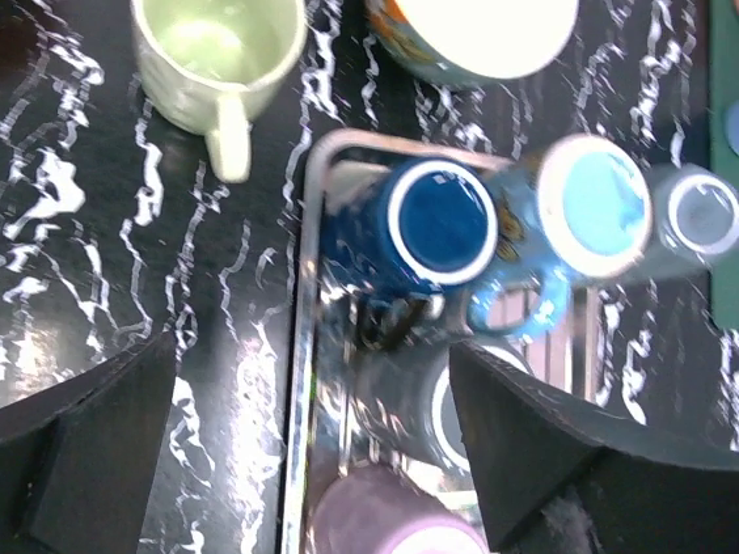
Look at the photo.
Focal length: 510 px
Q1. To grab the mug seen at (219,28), should the gripper head right or left in the camera's view?
A1. Left

Q2. To drag the mug toward the centre of the photo, which way should it be pulled, right or left?
A2. Right

